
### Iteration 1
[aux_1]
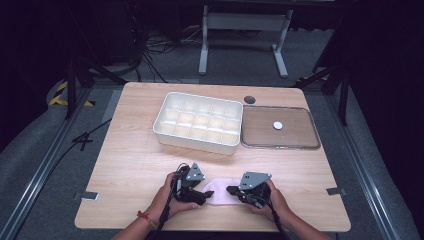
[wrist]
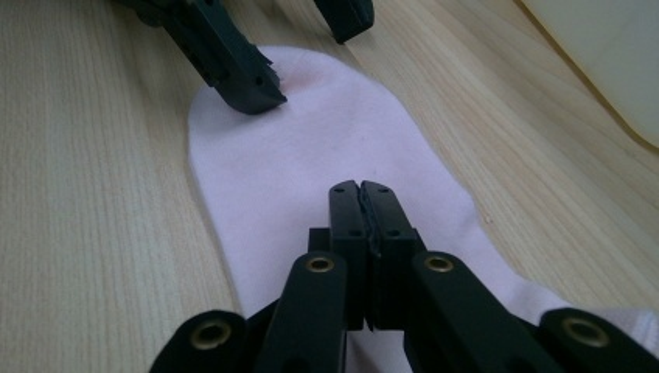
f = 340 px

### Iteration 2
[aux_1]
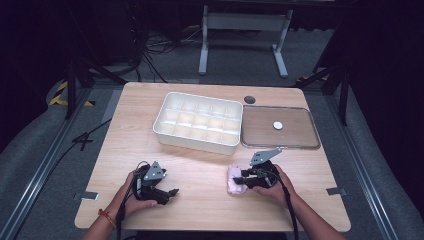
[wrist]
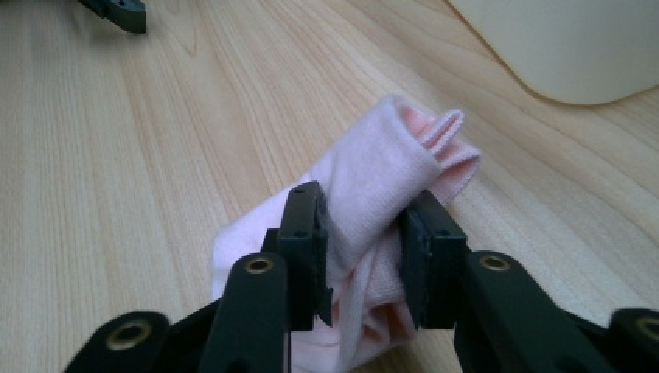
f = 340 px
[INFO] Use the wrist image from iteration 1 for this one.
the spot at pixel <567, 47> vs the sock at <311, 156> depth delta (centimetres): 4.8
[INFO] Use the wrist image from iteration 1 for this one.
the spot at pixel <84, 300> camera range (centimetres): 9.9
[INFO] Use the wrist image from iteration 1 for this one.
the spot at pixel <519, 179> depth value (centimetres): 13.0
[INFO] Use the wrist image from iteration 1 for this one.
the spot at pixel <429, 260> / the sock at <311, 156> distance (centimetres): 6.0
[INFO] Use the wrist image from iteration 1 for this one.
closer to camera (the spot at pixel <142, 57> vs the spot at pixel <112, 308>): spot at pixel <112, 308>
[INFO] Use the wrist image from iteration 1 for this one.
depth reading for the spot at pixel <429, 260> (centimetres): 6.6
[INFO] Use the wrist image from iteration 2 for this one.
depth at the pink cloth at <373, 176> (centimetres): 8.6
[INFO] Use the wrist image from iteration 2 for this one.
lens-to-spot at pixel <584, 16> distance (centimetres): 10.3
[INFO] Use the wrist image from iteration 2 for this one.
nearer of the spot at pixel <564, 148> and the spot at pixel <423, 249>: spot at pixel <423, 249>
